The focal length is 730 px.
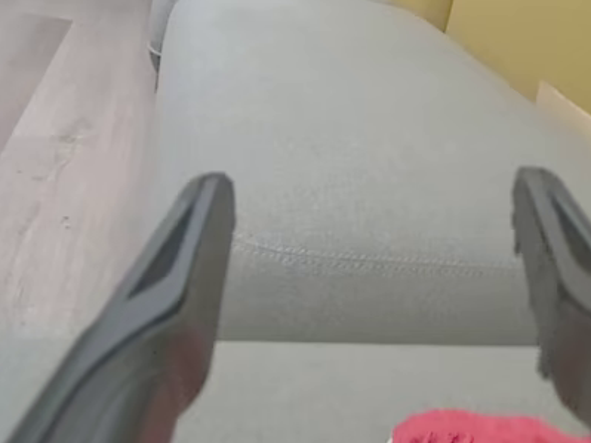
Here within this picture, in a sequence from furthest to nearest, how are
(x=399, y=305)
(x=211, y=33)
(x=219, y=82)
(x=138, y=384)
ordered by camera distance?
(x=211, y=33) > (x=219, y=82) > (x=399, y=305) > (x=138, y=384)

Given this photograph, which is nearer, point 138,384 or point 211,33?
point 138,384

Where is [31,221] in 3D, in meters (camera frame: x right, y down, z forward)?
(-0.410, -0.004, 1.183)

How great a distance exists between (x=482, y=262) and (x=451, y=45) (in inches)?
31.22

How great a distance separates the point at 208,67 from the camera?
948mm

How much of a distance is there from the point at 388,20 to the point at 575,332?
134.0cm

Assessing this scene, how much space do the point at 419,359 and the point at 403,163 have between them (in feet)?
1.015

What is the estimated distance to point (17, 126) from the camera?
4.854ft

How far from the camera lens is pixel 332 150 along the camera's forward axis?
706 mm

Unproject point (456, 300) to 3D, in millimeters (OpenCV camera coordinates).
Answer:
(137, 66, 613)

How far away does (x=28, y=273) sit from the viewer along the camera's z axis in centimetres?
106.4

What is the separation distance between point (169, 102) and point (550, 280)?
0.896 metres

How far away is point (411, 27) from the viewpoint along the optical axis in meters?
1.361

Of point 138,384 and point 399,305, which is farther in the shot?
point 399,305

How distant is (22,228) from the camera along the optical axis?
3.791 ft

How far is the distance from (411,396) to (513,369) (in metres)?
0.083

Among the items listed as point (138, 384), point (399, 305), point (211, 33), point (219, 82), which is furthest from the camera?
point (211, 33)

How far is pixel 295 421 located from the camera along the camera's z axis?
14.26 inches

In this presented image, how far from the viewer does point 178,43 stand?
115.5 centimetres

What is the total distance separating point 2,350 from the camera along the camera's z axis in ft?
1.283

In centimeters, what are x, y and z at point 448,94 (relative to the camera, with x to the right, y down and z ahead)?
(20.5, -17.2, 94.9)

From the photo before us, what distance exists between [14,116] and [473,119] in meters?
1.022
